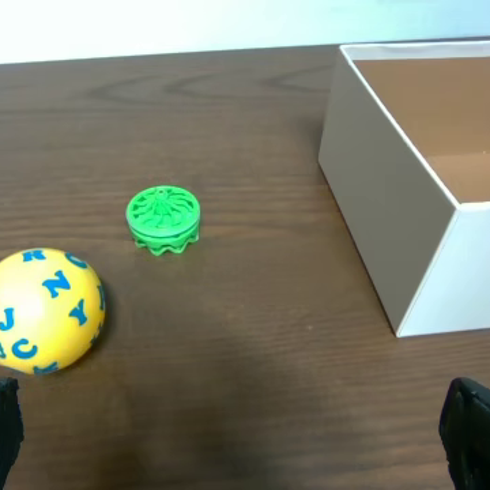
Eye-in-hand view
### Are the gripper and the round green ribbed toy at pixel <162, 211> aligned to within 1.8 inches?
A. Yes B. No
B

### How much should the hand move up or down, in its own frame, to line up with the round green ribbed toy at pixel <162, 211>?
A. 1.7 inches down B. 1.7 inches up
A

